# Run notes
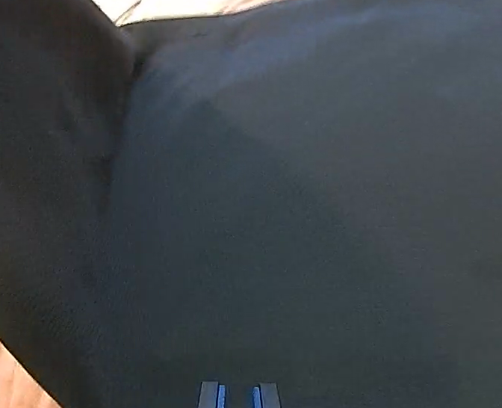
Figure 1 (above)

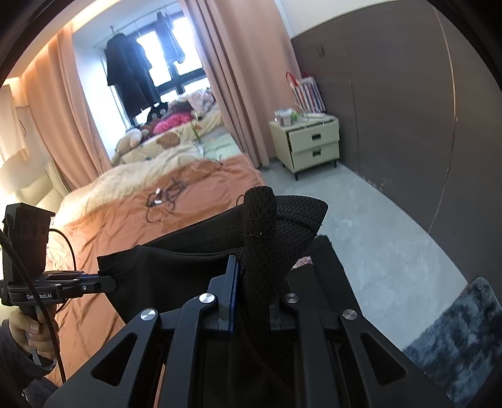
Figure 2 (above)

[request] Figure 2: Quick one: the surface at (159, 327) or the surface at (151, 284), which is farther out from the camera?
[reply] The surface at (151, 284)
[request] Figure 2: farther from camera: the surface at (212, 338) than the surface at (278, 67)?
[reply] No
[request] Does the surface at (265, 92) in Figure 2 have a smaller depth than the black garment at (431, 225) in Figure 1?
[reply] No
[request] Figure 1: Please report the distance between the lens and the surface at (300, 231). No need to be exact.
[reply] 19 cm
